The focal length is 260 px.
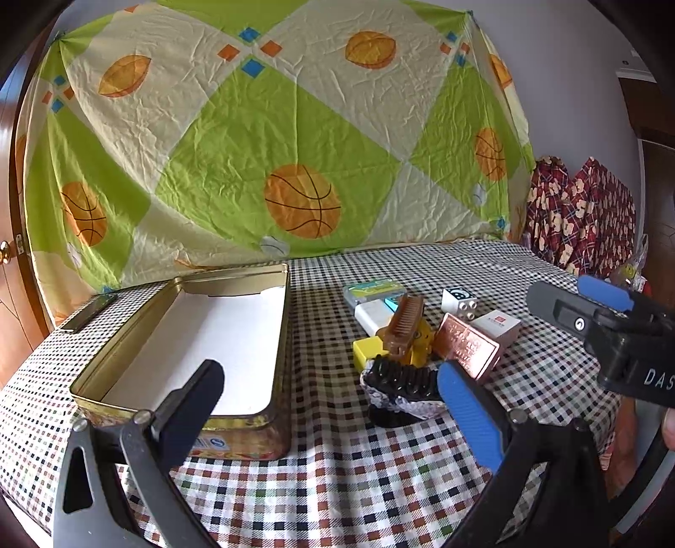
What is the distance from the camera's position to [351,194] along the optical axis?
0.515m

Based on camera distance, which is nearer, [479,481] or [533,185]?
[479,481]

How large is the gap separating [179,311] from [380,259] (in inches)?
15.68

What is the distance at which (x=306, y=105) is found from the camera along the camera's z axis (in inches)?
16.56

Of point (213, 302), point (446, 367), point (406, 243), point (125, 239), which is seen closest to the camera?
point (446, 367)

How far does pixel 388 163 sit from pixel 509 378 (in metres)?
0.481

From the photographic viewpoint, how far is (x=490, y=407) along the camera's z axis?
0.068m

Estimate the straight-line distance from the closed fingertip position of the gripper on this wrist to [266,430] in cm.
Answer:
6.2

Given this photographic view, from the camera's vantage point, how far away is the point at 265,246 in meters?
0.531

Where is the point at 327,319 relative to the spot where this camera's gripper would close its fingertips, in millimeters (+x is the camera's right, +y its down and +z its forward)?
(-3, 5, 195)

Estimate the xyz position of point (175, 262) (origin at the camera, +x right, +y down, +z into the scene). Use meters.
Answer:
(-0.338, -0.056, 0.490)

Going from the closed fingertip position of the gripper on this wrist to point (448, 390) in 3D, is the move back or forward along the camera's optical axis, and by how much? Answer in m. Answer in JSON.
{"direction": "back", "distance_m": 0.034}

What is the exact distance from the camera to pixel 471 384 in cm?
8.4

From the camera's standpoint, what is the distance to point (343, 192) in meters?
0.508

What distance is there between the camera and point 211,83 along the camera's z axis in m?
0.349

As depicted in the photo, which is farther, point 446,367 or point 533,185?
point 533,185

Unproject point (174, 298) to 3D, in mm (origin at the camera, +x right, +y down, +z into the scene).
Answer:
(-249, 16, 357)

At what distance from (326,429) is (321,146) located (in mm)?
487

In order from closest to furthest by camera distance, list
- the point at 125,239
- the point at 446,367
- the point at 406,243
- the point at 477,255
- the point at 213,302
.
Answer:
the point at 446,367 → the point at 213,302 → the point at 125,239 → the point at 477,255 → the point at 406,243

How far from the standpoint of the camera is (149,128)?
0.344 m

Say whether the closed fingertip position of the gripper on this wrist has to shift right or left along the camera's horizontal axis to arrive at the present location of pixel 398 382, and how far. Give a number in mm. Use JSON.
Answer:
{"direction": "right", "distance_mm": 47}

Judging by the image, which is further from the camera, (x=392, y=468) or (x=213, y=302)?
(x=213, y=302)

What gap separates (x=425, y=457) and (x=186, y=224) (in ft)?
1.796

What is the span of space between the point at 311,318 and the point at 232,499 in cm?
24.0

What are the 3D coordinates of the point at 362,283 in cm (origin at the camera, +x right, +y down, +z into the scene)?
(4.5, -0.6, 35.9)

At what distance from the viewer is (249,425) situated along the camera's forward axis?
0.421ft

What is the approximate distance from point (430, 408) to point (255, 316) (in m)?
0.248
